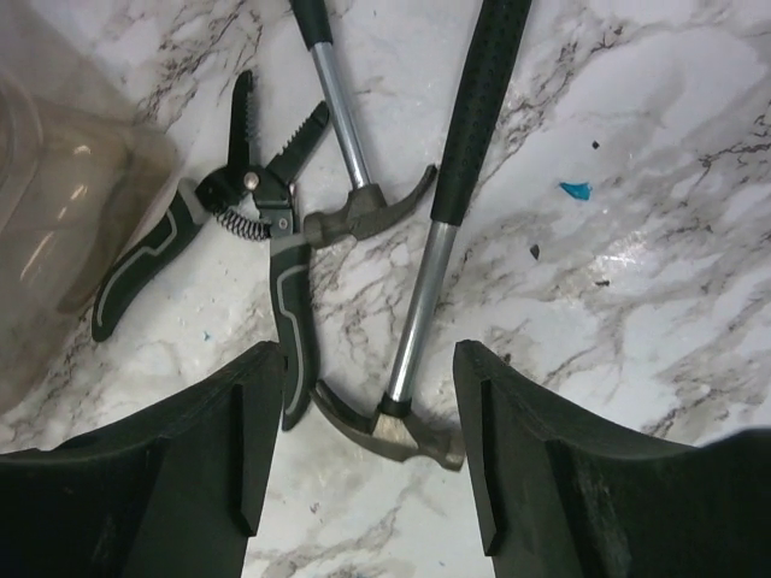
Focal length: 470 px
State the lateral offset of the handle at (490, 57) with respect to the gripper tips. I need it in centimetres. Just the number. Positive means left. -4.8
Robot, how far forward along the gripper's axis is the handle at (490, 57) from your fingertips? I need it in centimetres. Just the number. 11.5
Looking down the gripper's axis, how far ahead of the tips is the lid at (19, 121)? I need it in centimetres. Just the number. 4.4
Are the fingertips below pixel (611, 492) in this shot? no
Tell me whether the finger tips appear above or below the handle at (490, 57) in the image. below
